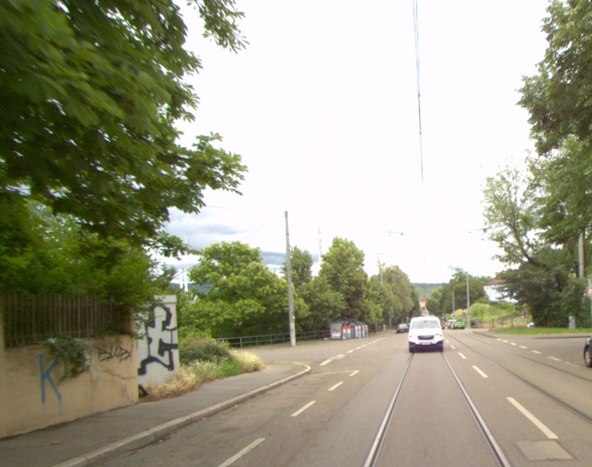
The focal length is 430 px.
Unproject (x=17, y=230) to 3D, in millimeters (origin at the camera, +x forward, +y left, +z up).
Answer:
(7885, 3895, -99)

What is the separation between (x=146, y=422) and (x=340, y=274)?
45146 millimetres

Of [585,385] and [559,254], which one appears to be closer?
[585,385]

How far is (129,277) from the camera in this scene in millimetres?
9534

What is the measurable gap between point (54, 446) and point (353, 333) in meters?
41.5

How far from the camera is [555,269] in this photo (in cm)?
3226

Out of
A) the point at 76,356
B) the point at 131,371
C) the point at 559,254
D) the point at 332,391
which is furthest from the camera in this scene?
the point at 559,254

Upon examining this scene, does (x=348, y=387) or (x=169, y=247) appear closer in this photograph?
(x=169, y=247)

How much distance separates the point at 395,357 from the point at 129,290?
1284cm

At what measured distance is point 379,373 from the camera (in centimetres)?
1362

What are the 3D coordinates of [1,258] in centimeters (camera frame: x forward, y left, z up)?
(942, 495, -60)

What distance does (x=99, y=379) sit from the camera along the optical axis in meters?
8.66

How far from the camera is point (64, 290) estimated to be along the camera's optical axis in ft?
30.7

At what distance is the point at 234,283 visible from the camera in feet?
121

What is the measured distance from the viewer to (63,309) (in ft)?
27.8

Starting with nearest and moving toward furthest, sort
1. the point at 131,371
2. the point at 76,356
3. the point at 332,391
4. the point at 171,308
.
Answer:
the point at 76,356, the point at 131,371, the point at 332,391, the point at 171,308

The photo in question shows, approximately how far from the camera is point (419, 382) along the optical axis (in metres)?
10.7

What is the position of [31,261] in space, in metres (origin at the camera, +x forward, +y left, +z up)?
(9.42, 4.53, -0.65)

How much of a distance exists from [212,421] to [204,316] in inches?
1148

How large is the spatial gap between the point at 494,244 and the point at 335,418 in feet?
127

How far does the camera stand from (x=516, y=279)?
3587 cm

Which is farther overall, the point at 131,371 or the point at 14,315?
the point at 131,371

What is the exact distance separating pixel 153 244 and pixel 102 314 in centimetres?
234
